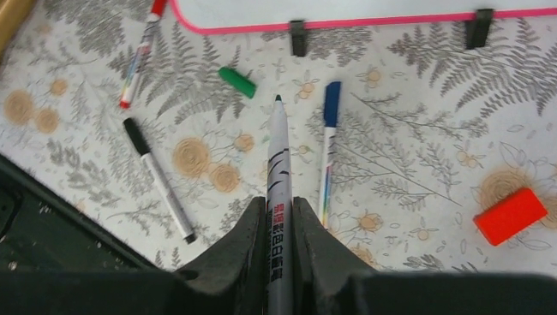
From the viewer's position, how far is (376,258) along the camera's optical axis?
1.099 feet

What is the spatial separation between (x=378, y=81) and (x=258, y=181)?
145 mm

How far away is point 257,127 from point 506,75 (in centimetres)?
22.6

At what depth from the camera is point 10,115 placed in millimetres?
417

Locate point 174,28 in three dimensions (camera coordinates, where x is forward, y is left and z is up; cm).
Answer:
(37.9, 10.6, 13.2)

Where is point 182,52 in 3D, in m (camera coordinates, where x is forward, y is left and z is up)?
(0.377, 0.097, 0.107)

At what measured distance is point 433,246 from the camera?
1.069ft

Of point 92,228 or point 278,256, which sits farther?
point 92,228

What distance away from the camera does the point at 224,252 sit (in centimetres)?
9.0

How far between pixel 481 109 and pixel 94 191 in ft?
1.27

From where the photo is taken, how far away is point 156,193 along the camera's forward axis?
38.0 centimetres

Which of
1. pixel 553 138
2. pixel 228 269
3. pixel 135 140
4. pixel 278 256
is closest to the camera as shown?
pixel 228 269

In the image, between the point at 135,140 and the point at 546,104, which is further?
the point at 135,140

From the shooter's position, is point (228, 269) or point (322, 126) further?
point (322, 126)

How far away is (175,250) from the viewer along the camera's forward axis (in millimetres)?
374

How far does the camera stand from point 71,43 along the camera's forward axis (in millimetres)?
403

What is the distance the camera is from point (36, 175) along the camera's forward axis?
408mm

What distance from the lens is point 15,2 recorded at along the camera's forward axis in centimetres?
39.1

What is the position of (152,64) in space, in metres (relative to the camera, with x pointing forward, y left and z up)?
(0.383, 0.130, 0.096)

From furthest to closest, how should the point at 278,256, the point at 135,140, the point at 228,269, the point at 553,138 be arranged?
the point at 135,140
the point at 553,138
the point at 278,256
the point at 228,269

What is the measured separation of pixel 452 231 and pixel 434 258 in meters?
0.03

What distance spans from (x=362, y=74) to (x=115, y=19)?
266 mm

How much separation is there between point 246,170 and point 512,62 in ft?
0.84
